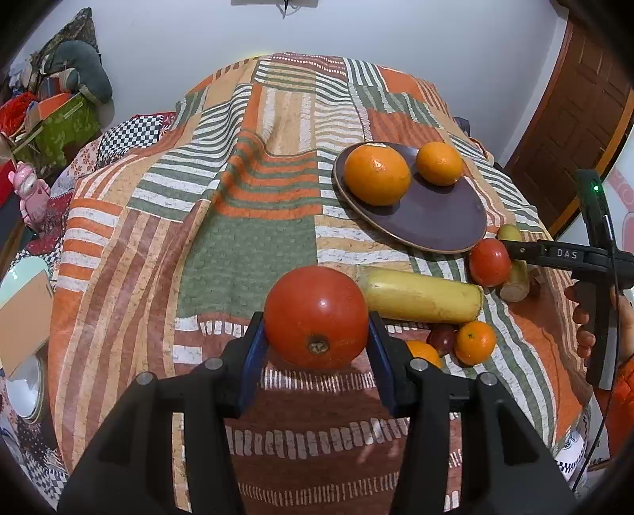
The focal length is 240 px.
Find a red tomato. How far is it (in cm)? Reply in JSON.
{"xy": [316, 310], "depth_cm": 9.3}
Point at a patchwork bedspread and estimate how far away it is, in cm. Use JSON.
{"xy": [179, 237], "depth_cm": 16.8}
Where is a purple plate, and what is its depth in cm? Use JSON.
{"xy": [434, 218], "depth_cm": 24.8}
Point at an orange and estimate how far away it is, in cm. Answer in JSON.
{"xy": [377, 174], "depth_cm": 20.9}
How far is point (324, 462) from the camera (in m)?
0.096
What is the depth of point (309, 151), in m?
0.289
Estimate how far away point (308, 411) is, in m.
0.122
